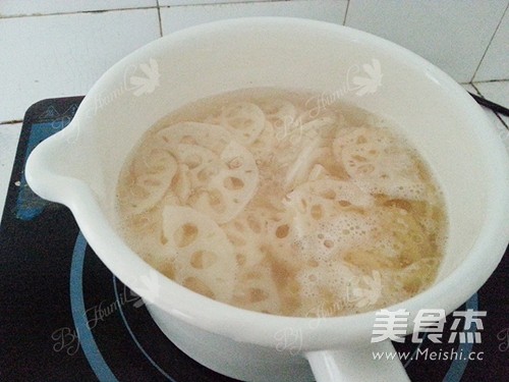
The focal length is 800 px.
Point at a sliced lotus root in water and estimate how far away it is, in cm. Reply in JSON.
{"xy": [200, 253], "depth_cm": 37.5}
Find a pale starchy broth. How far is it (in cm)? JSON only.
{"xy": [282, 205], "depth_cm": 40.3}
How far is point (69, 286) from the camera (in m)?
0.411
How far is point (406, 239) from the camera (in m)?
0.394
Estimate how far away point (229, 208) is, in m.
0.397
